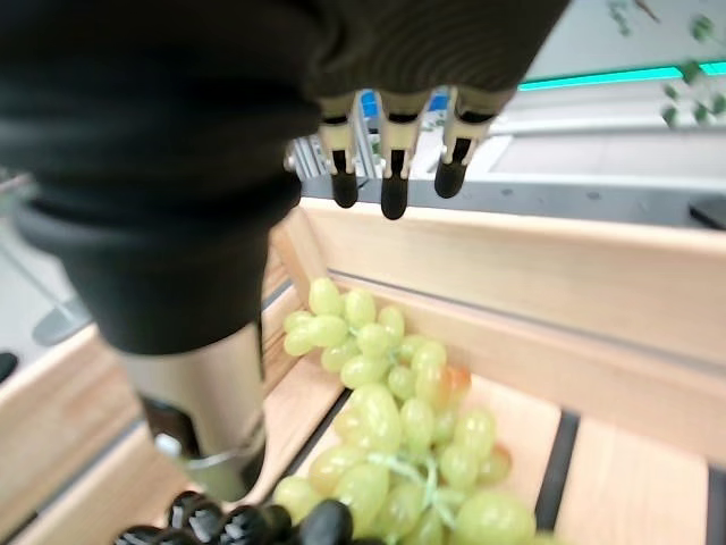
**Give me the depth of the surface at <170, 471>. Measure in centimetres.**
23.1 cm

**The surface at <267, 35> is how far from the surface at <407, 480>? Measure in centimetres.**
16.4 cm

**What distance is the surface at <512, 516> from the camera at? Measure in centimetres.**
14.2 cm

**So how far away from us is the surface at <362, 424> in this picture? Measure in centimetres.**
17.9 cm

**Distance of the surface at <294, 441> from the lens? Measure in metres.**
0.265 m

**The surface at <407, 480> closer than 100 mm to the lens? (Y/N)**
N

